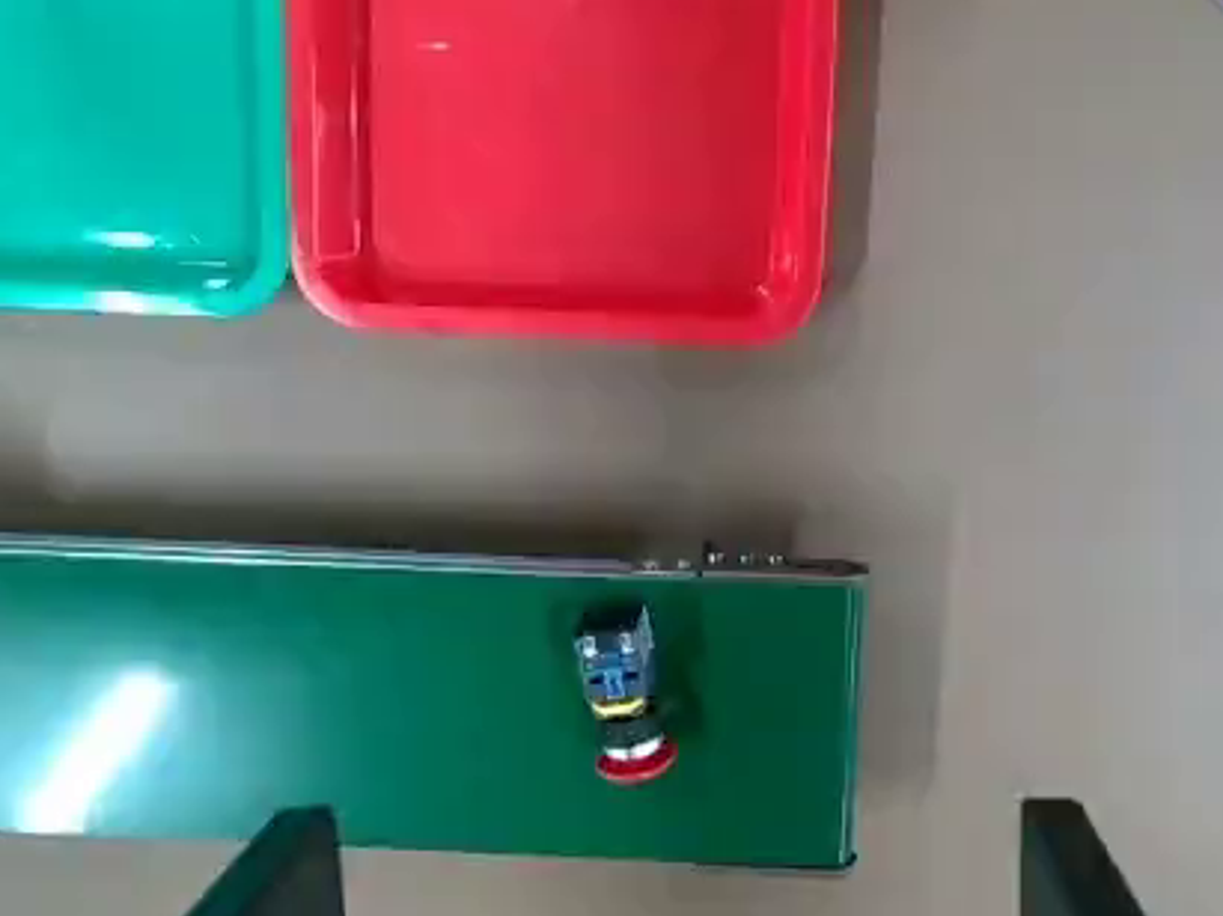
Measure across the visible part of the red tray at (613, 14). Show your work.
Actual size ≈ 26.0 cm
Opposite edges: (290, 14), (834, 14)
Size in pixels = 834 - 290 = 544 px
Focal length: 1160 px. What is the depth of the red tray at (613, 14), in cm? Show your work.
Depth = focal length · actual size / size in pixels = 1160 · 26.0 / 544 = 55.4 cm
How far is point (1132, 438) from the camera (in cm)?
60.7
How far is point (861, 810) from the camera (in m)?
0.648
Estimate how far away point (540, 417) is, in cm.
61.2
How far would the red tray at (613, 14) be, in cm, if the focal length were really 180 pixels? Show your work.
Depth = focal length · actual size / size in pixels = 180 · 26.0 / 544 = 8.6 cm
